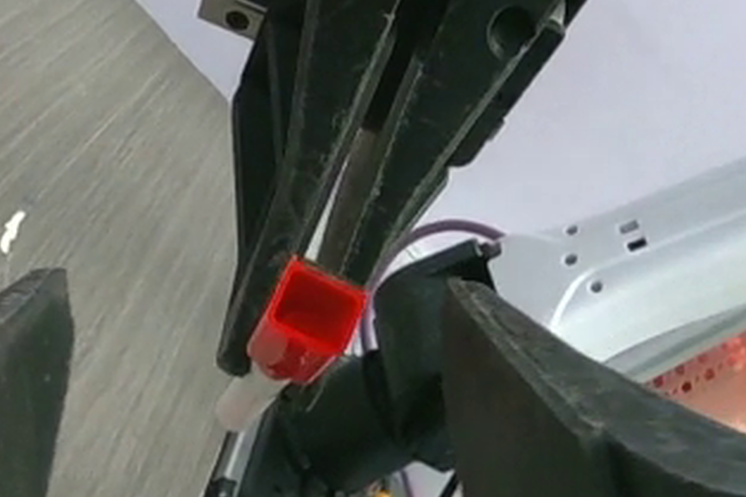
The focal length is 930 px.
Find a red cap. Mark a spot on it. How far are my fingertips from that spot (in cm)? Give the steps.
Where the fingertips would meet: at (252, 295), depth ≈ 14.9 cm
Red cap: at (305, 329), depth ≈ 16.1 cm
Ahead = object depth - fingertip depth = 16.1 - 14.9 = 1.2 cm
Right of the fingertips ≈ 0.9 cm
Down from the fingertips ≈ 0.7 cm
Total distance = √(ahead² + right² + down²) = √(1.2² + 0.9² + 0.7²) = 1.7 cm
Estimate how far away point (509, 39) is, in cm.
17.0
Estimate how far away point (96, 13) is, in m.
0.629
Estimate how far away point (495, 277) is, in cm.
43.8
